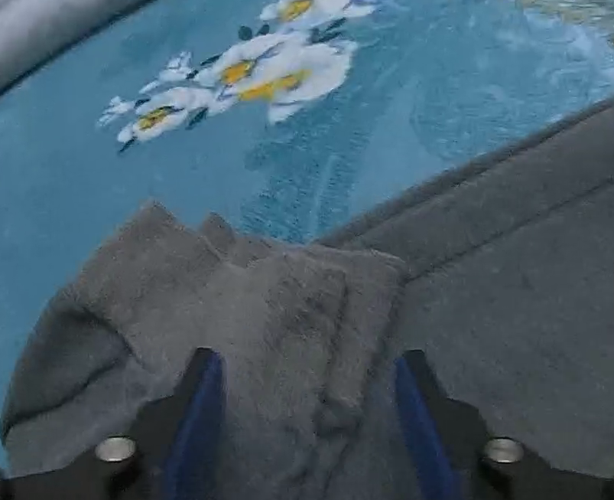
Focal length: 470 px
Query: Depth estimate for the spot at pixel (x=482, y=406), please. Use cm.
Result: Roughly 13.4 centimeters.
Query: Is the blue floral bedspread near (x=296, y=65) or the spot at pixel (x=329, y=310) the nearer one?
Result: The spot at pixel (x=329, y=310).
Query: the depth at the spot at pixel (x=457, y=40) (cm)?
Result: Roughly 25.3 centimeters.
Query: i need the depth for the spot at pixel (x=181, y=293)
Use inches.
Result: Roughly 6.7 inches.
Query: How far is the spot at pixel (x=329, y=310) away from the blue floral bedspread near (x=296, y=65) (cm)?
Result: Roughly 18.9 centimeters.
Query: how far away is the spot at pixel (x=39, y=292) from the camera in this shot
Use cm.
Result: Roughly 24.7 centimeters.
